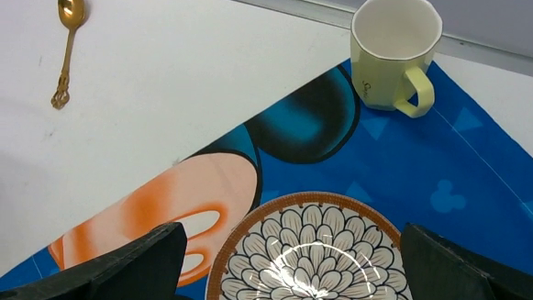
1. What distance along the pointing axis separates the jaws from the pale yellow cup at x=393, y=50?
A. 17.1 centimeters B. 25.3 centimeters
B
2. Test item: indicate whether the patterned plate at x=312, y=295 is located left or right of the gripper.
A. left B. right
B
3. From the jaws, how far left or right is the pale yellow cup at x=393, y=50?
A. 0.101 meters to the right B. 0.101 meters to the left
A
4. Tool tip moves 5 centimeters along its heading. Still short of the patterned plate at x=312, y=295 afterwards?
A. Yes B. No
A
